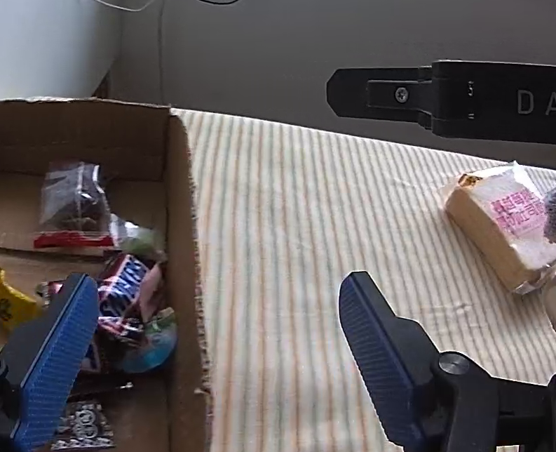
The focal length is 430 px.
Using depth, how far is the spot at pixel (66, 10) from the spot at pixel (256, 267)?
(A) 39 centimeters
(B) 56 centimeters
A

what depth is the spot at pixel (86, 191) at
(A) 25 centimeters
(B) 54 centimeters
A

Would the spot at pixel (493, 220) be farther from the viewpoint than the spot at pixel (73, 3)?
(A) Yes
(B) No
B

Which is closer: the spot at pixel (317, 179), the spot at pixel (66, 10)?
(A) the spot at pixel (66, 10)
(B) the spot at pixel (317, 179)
B

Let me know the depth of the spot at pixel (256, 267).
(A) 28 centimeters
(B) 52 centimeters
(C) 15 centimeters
A

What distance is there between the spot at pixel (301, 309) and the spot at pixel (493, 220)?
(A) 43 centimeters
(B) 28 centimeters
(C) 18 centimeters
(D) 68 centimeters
C

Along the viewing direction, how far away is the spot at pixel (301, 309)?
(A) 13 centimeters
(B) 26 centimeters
B

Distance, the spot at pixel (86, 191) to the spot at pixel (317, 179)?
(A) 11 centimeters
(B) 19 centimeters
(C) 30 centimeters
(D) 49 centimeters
B

